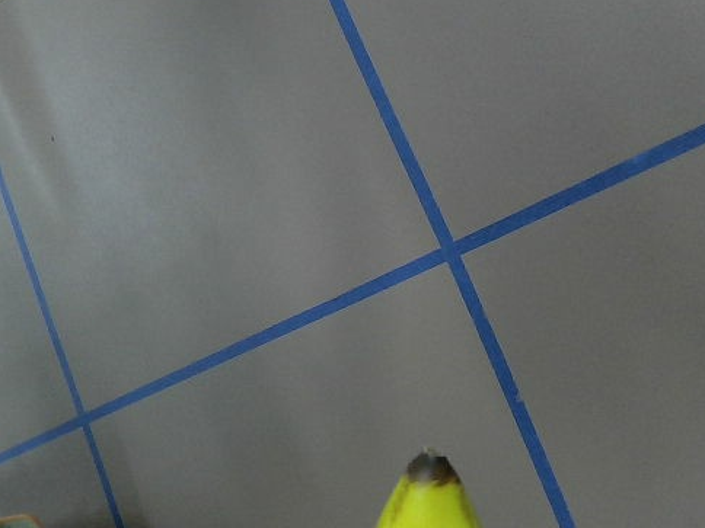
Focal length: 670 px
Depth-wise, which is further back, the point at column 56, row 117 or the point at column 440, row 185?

The point at column 56, row 117.

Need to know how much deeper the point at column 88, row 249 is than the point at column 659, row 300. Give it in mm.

221 millimetres.

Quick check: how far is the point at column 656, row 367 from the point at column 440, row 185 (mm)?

170 millimetres.

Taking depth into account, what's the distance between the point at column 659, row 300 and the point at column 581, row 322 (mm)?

45 millimetres.

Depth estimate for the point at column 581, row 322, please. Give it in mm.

405 millimetres.

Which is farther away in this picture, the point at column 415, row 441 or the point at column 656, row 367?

The point at column 415, row 441.

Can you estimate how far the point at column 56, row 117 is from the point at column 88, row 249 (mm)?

125 millimetres.

